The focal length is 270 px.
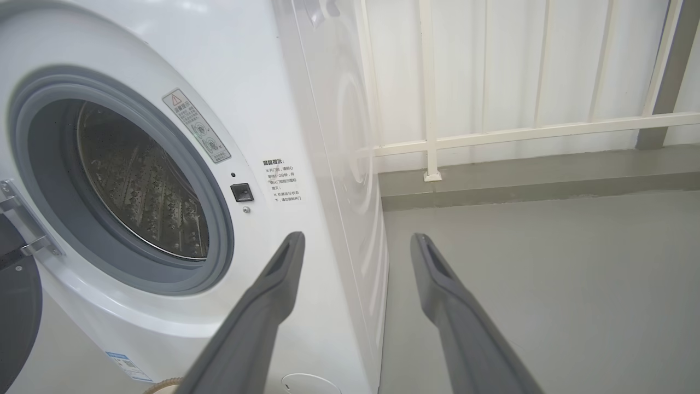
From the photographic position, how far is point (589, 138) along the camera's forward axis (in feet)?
3.196

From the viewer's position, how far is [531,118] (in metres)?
0.925

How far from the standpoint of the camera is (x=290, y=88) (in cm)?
22.9

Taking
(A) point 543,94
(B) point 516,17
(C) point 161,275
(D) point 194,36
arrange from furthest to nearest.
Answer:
(A) point 543,94 > (B) point 516,17 > (C) point 161,275 > (D) point 194,36

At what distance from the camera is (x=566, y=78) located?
33.39 inches

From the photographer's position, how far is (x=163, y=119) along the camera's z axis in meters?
0.282

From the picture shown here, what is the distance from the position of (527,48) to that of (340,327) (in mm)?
987

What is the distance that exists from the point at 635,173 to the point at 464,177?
1.760 ft

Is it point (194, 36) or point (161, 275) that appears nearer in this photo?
point (194, 36)

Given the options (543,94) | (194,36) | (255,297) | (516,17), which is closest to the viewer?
(255,297)

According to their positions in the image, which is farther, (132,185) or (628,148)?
(628,148)

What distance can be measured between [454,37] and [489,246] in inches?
26.23

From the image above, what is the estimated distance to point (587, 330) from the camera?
51.4cm

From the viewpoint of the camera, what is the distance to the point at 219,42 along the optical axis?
218mm

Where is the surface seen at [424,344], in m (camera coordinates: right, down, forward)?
(0.162, 0.316, 0.573)

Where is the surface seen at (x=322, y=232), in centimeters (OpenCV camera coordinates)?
(-2.9, 3.8, 29.2)

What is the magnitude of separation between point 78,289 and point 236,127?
47.3 centimetres

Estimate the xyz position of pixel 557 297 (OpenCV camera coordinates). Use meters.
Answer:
(0.477, 0.227, 0.596)

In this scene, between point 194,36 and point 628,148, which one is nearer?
point 194,36

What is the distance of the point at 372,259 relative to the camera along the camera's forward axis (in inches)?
20.68

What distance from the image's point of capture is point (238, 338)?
60 millimetres

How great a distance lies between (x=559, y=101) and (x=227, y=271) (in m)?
1.116

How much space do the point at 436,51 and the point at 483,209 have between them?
1.852 feet
